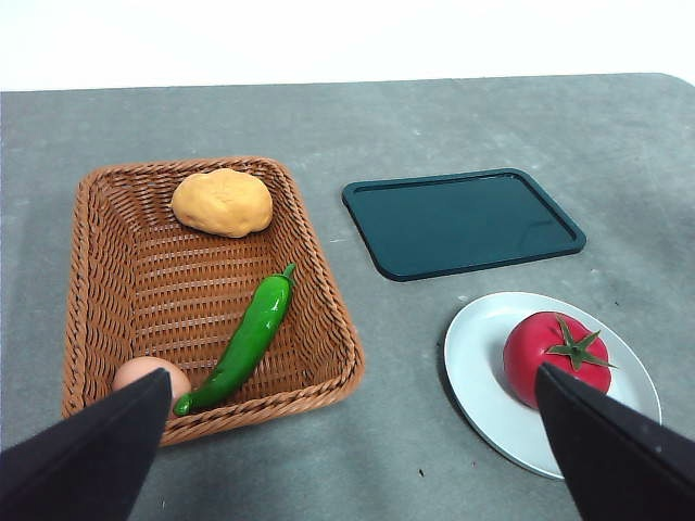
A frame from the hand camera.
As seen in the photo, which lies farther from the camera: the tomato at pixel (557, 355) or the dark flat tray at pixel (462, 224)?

The dark flat tray

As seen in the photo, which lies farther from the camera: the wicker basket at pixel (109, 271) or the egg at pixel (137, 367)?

The wicker basket

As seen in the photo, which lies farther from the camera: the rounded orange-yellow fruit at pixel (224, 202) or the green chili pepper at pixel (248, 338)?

The rounded orange-yellow fruit

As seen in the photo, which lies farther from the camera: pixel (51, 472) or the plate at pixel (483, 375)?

The plate at pixel (483, 375)

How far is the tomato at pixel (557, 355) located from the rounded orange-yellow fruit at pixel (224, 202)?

12.5 inches

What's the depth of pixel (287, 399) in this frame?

12.9 inches

